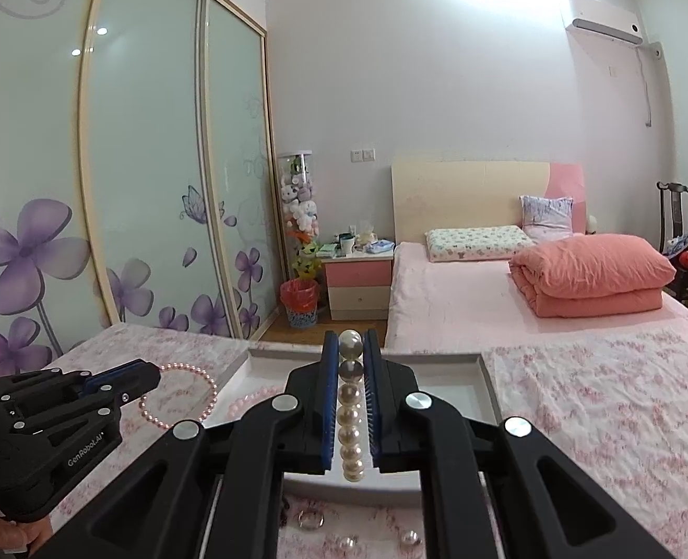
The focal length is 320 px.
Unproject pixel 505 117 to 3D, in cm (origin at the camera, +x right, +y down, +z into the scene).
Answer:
(117.0, -116.2, 190.9)

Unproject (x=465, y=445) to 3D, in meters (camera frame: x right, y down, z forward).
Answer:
(0.027, 0.038, 0.063)

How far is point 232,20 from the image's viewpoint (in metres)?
1.52

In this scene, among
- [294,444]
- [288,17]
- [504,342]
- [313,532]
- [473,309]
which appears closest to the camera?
[294,444]

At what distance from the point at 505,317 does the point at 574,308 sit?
288 mm

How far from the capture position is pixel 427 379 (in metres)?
0.40

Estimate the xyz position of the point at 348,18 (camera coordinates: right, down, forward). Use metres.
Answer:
(0.022, -1.990, 1.867)

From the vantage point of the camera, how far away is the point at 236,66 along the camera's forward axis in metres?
1.68

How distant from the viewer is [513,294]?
130.6 cm

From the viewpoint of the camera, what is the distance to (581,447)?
230 millimetres

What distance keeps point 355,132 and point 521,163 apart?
1.24 metres

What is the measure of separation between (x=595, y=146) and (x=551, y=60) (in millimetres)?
760

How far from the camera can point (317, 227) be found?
2339mm

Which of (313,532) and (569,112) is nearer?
(313,532)

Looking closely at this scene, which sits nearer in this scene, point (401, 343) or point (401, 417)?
point (401, 417)

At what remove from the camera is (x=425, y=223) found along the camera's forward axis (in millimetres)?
2189

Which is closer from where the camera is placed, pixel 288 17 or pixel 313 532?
pixel 313 532

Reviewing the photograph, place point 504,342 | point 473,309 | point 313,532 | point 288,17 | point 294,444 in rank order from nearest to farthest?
point 294,444 < point 313,532 < point 504,342 < point 473,309 < point 288,17

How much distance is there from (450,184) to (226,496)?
2.29m

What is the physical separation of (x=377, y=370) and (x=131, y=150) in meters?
1.38

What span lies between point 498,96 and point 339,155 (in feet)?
4.22

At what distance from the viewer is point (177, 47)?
3.771 feet

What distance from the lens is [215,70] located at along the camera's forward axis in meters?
1.48
